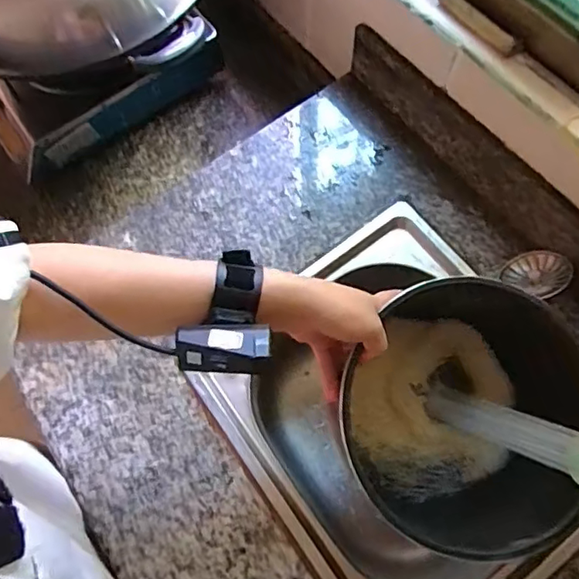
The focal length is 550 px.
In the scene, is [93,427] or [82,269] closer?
[82,269]

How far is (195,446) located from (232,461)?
4.3 cm

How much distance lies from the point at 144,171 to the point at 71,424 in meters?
0.43

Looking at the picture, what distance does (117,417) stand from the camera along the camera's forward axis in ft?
1.97

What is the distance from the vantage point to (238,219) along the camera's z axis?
0.68 meters

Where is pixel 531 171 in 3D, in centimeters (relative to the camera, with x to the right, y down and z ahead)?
(26.1, -12.9, 59.6)

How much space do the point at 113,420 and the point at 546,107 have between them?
0.55 metres

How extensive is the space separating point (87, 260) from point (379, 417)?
363mm

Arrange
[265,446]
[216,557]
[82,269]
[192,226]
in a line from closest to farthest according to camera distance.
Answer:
[82,269] < [216,557] < [265,446] < [192,226]

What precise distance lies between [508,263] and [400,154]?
187 millimetres

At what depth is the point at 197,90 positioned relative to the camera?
90.0 centimetres

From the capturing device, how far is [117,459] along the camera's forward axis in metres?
0.59

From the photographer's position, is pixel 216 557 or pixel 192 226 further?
pixel 192 226

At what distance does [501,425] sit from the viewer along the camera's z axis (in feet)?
1.71

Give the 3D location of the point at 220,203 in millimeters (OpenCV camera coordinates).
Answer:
(-87, -110, 687)

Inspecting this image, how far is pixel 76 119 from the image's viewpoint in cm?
78.8

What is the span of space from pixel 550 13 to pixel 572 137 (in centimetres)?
12.6

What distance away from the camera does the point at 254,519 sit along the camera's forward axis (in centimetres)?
56.5

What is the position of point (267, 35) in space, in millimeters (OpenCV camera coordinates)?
(-38, -442, 928)

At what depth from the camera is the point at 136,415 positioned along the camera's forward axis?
60.0cm

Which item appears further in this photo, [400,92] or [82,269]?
[400,92]

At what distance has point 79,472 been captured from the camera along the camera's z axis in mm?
582

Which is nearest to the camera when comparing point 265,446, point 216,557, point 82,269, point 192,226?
point 82,269
